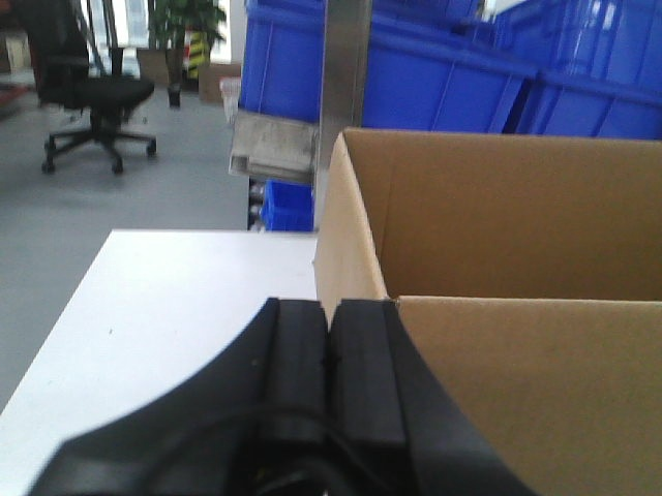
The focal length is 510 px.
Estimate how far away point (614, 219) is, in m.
0.519
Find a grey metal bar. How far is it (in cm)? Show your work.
Location: (343, 116)
Endpoints: (321, 112), (361, 115)
Apparent size = sqrt((361 - 321)^2 + (115 - 112)^2) = 40 px
Real size ≈ 6.2 cm
Distance = focal length * real size / apparent size = 510 * 6.2 / 40 = 79.0 cm
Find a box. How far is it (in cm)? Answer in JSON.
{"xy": [513, 247], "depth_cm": 52.7}
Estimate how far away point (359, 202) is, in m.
0.334
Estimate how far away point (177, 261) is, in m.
0.757
